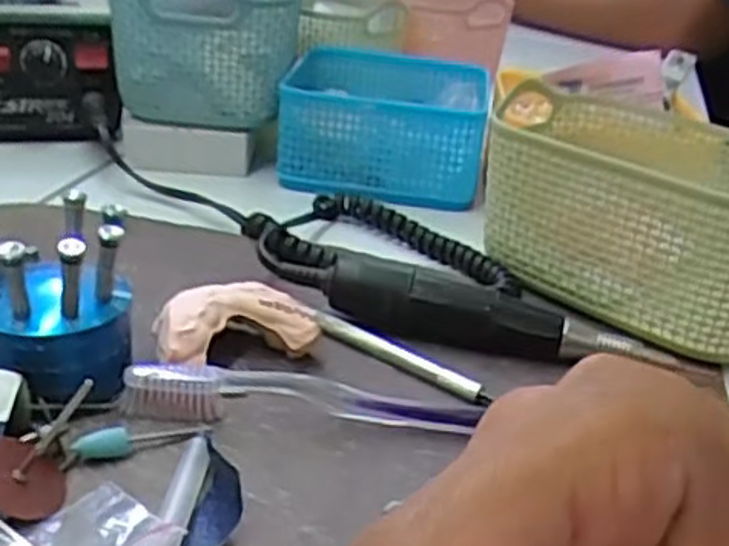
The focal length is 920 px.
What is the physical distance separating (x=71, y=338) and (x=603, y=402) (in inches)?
9.53

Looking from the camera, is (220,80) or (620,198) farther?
(220,80)

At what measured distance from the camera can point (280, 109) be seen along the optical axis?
0.557m

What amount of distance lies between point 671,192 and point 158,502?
0.798ft

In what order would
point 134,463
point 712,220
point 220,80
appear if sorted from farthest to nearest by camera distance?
point 220,80, point 712,220, point 134,463

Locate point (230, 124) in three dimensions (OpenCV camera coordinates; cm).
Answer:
(-8.2, -9.1, 56.5)

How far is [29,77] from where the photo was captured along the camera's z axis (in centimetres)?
58.3

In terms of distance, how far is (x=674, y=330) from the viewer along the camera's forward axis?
41.9cm

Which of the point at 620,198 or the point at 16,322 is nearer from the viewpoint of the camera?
the point at 16,322

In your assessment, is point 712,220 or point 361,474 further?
point 712,220

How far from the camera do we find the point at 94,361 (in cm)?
33.8

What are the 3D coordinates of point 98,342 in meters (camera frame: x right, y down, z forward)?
(-0.098, 0.026, 0.338)

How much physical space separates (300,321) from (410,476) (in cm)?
8.7

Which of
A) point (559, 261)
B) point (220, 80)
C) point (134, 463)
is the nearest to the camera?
point (134, 463)

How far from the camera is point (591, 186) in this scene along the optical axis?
42.1 cm

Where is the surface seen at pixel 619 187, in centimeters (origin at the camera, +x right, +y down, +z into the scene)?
(11.4, -3.8, 41.0)

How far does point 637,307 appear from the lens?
42.7 cm

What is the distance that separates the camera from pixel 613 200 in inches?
16.33

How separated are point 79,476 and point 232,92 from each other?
0.295 meters

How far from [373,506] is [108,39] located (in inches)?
14.93

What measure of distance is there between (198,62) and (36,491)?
31.0cm

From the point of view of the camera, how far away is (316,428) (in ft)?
1.147

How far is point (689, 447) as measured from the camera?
0.422 ft
